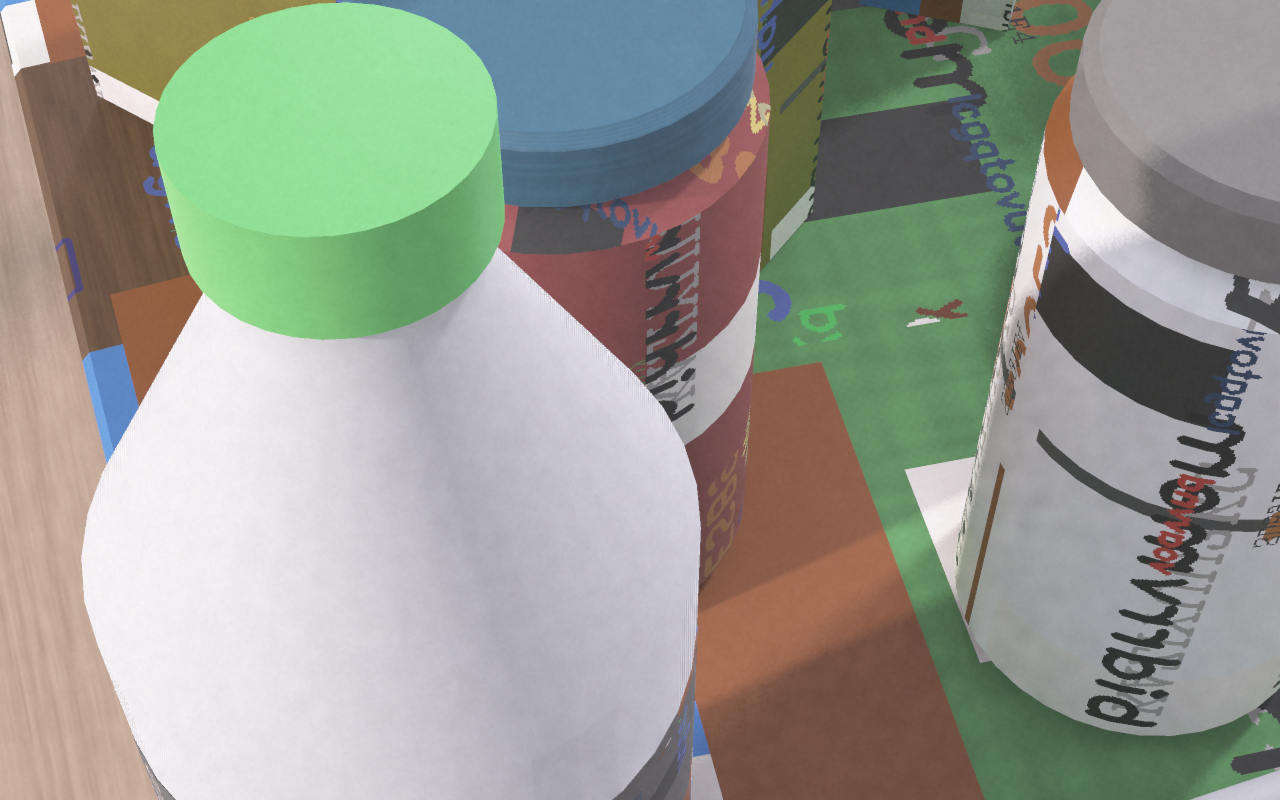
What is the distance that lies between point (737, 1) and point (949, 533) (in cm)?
13.7

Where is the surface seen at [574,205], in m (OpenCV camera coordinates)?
(-0.009, -0.028, 0.287)

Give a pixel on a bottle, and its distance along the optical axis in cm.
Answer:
[383,460], 18.6 cm

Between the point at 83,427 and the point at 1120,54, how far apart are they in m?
1.12

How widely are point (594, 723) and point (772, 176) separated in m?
0.23

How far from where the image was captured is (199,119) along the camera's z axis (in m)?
0.17

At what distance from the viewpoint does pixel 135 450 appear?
0.675 feet

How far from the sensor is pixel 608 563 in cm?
20.4

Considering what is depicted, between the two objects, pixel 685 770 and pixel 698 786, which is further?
pixel 698 786

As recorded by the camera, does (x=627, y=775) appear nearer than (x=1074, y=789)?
Yes

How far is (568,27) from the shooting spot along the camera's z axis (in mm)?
292

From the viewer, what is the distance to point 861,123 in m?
0.47

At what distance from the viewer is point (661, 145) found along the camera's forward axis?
0.28 meters

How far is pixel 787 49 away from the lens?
392 mm

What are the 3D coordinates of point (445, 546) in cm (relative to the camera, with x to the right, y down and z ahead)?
(-1.9, 1.4, 19.1)

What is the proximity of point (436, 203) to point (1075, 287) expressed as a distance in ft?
0.48

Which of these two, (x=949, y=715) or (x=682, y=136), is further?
(x=949, y=715)

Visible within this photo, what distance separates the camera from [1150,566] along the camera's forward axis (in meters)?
0.32
